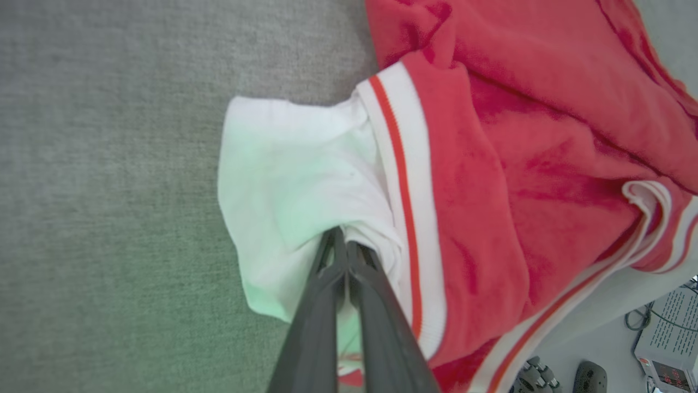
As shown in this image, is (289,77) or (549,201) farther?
(549,201)

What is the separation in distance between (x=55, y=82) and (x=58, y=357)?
0.098m

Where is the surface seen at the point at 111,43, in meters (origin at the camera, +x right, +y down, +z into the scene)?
(-0.083, -0.052, 0.090)

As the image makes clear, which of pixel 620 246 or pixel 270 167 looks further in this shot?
pixel 620 246

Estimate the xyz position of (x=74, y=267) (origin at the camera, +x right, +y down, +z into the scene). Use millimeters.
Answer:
(-97, 28, 91)

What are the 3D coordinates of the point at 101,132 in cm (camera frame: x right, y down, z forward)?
(-8.6, -2.0, 9.1)

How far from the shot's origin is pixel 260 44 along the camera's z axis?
10.4cm

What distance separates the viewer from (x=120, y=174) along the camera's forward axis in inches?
3.68

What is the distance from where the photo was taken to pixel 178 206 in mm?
100

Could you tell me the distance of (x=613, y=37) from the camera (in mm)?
183

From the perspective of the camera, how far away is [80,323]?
9.1 cm

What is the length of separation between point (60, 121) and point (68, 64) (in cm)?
2.0

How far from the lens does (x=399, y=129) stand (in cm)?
10.9

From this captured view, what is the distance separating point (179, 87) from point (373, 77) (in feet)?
0.243

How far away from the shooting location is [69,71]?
8.7 cm

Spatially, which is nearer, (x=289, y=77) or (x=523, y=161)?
(x=289, y=77)

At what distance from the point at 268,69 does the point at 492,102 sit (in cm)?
10.9

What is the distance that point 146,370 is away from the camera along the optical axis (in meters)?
0.101

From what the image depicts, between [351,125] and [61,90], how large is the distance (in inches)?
4.03

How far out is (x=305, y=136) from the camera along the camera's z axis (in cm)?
10.2

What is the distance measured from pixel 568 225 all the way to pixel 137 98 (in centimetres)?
21.9
